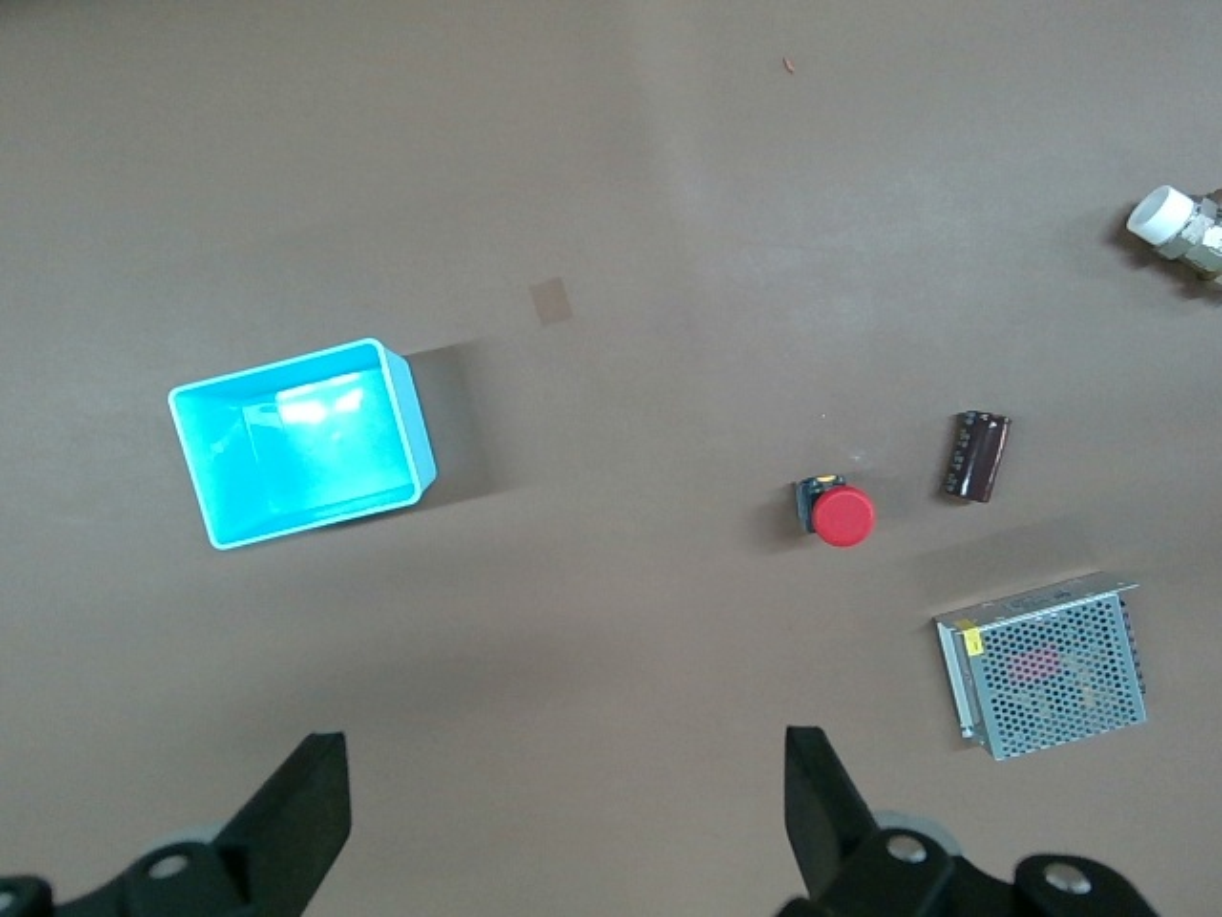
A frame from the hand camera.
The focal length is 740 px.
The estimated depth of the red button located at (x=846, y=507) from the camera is 46.1 cm.
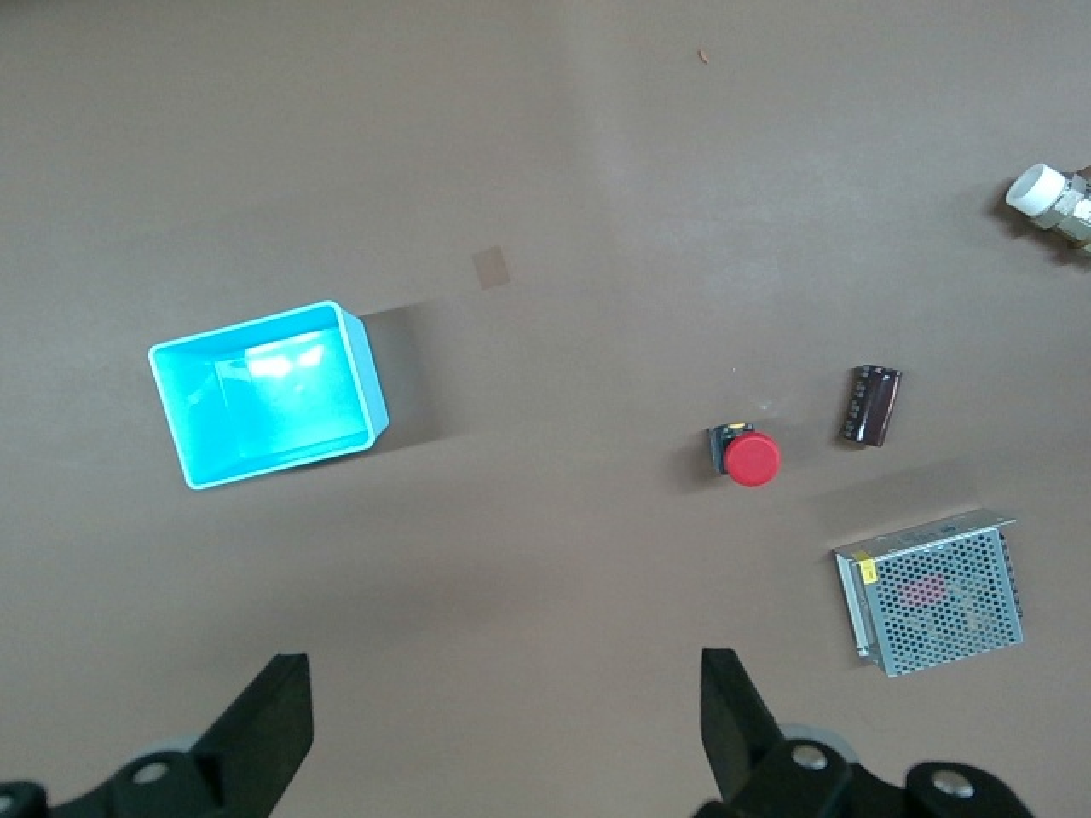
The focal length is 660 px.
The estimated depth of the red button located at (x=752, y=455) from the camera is 46.0 cm.
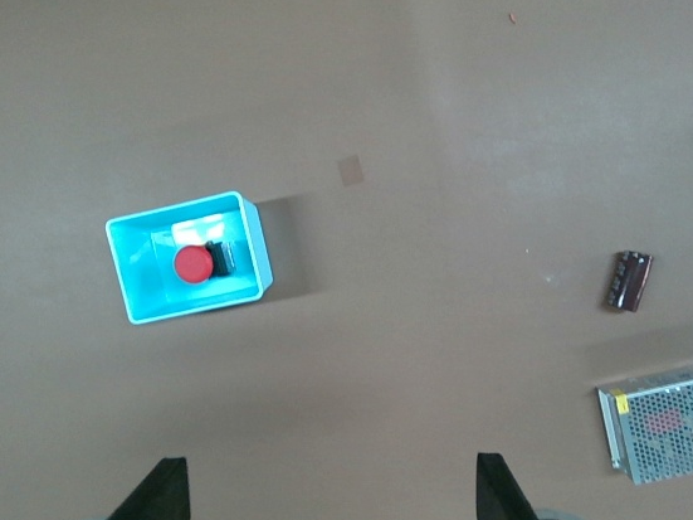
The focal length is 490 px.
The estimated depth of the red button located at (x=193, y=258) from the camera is 47.5 cm.
